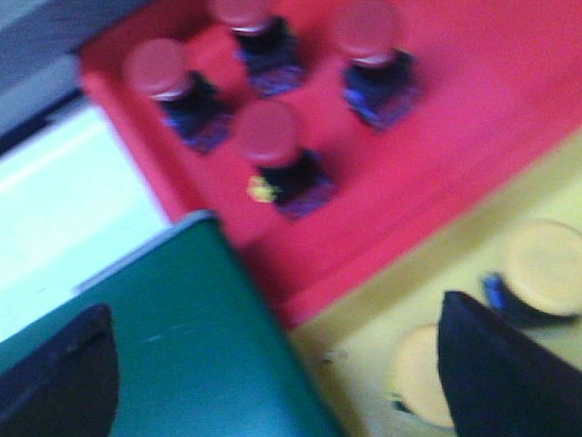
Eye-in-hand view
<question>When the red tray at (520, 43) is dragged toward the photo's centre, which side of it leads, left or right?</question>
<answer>left</answer>
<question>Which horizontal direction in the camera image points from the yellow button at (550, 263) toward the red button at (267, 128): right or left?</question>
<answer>left</answer>
